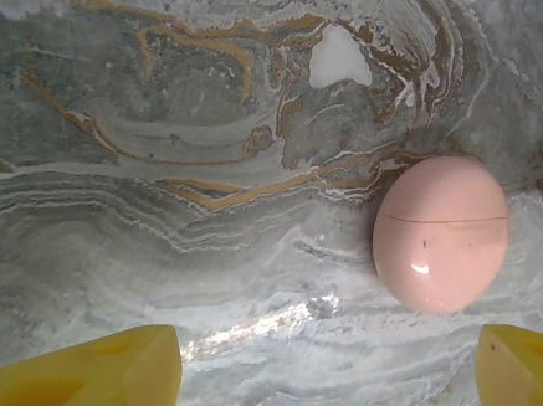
Camera-to-table located at 102,56 range, in cm? Answer in JSON. -> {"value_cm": 11.0}
How far does the pink case located at 441,232 lie from the point of view of this shot, in cm? Answer in JSON. -> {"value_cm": 13.7}
Camera distance of the spot at 183,30, in cm? Answer in JSON. -> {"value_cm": 11.6}
Camera distance of the spot at 429,221, in cm? Answer in JSON. -> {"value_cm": 13.5}
Under 3 cm from the camera, the spot at 528,379? Answer in JSON. -> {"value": false}
How far away does the spot at 337,366 sit from the point where this was shot, in cm? Answer in JSON. -> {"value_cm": 15.5}
The table located at 102,56 is how far from the pink case located at 441,232, in cm? Answer in JSON. -> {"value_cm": 9.9}
